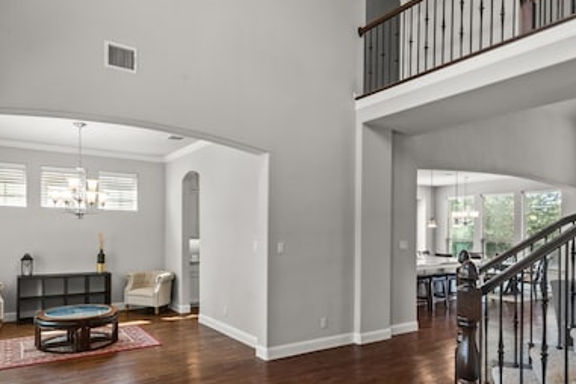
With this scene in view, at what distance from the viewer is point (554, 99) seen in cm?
476

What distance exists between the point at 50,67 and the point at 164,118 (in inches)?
40.9

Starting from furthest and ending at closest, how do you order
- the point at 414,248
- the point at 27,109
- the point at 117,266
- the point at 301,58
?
the point at 117,266
the point at 414,248
the point at 301,58
the point at 27,109

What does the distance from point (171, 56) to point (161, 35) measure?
0.70 feet

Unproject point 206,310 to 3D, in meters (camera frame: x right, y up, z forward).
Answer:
(-1.32, -1.91, 6.32)

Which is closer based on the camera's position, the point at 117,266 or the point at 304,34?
the point at 304,34

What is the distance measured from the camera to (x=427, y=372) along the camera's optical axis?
4282mm

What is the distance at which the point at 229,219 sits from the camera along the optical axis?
5.90m

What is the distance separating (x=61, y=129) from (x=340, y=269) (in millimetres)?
4565

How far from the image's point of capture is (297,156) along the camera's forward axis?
16.5 feet

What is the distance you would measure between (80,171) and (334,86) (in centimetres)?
410

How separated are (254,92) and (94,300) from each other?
16.6 feet

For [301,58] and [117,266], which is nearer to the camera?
[301,58]

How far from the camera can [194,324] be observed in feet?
20.6

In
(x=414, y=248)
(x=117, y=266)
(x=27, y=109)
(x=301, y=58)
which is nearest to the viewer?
(x=27, y=109)

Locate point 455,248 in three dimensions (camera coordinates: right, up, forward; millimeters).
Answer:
(4982, -1764, 12742)

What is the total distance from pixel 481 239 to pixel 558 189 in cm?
251

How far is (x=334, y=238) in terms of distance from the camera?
5.27 m

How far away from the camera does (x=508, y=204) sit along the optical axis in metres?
11.5

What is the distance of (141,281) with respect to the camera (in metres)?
7.43

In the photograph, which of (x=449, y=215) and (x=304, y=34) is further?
(x=449, y=215)

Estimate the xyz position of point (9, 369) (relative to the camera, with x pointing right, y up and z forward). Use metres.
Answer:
(-2.98, -1.90, 4.00)

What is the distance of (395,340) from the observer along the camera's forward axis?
5483mm
